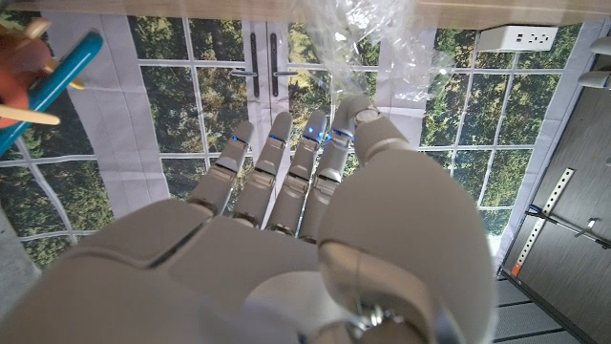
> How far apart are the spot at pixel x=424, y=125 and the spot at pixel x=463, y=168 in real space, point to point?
roughly 20.1 cm
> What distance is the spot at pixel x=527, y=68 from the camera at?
roughly 59.0 cm
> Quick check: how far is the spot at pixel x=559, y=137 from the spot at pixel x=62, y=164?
roughly 140.3 cm
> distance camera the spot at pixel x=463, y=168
roughly 67.1 cm
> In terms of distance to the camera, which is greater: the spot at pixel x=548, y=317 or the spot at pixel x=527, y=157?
the spot at pixel x=548, y=317
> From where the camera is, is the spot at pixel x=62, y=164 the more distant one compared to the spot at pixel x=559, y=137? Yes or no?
no
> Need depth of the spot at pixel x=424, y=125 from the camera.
roughly 61.1 cm
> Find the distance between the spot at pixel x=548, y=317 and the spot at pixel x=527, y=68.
roughly 185.3 cm
